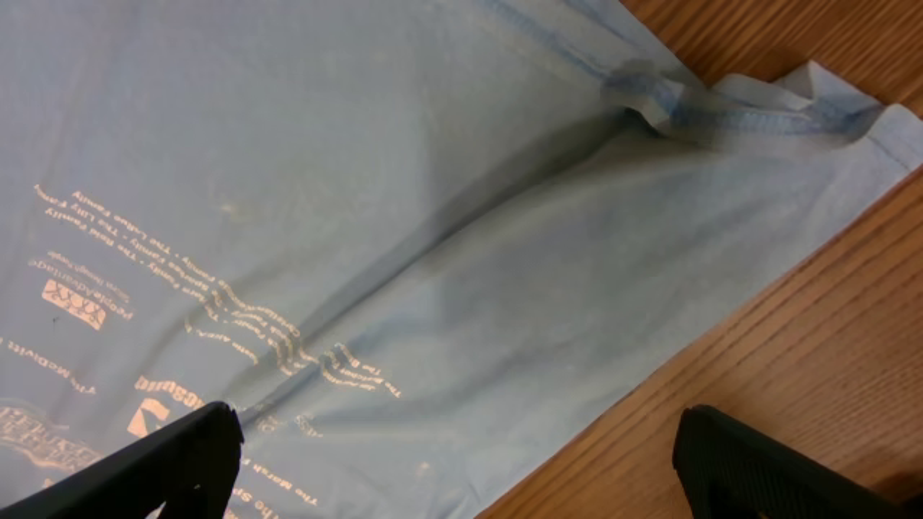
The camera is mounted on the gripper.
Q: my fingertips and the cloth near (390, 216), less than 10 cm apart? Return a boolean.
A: False
